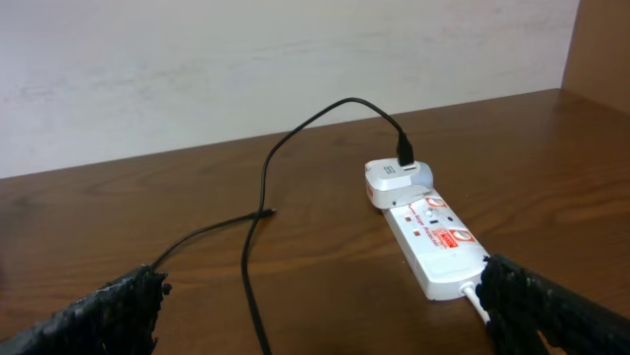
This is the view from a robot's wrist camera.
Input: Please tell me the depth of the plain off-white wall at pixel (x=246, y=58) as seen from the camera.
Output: About 53.2 cm.
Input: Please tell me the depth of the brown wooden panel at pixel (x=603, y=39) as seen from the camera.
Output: About 53.6 cm.
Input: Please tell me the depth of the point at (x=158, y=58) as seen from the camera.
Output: About 51.5 cm.
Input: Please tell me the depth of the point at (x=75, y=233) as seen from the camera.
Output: About 41.9 cm.
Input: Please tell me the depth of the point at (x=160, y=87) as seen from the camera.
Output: About 53.9 cm.
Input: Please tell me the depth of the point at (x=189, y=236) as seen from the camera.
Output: About 38.3 cm.
